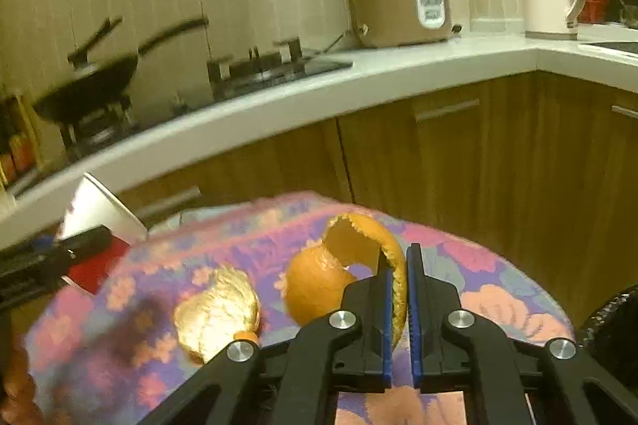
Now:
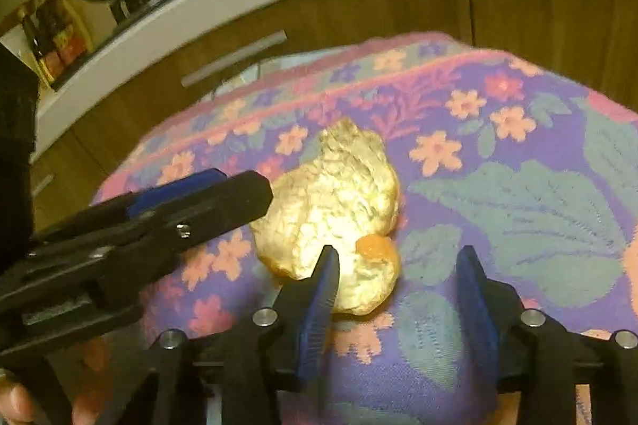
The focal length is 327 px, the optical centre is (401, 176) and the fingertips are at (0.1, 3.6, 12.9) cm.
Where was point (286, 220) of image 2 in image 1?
[196, 324]
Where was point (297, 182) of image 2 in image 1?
[202, 301]
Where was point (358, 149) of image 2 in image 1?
[235, 281]
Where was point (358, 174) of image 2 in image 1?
[236, 296]
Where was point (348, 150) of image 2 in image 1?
[230, 282]
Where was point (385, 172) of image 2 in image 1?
[250, 295]
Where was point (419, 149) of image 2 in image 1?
[280, 281]
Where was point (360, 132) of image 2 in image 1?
[235, 271]
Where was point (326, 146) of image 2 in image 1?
[217, 279]
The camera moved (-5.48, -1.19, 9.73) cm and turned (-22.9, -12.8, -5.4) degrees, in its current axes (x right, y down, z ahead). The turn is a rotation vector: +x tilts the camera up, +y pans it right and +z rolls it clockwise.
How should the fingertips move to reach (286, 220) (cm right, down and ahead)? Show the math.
In image 1: (196, 324)
Lens distortion: too large to triangulate
Depth ≈ 14.2 cm
Right of the camera ≈ -5.2 cm
Down from the camera ≈ 2.0 cm
From the fingertips = (right, down, depth) − fingertips = (-5.2, 2.0, 14.2) − (0.1, 3.6, 12.9) = (-5.3, -1.6, 1.3) cm
Would the fingertips close on that exact spot? no
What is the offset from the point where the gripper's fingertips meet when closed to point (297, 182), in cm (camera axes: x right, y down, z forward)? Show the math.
In image 1: (202, 301)
Lens distortion: too large to triangulate
Depth ≈ 14.9 cm
Right of the camera ≈ -4.9 cm
Down from the camera ≈ 0.3 cm
From the fingertips = (right, down, depth) − fingertips = (-4.9, 0.3, 14.9) − (0.1, 3.6, 12.9) = (-5.0, -3.3, 2.0) cm
Would the fingertips close on that exact spot? no
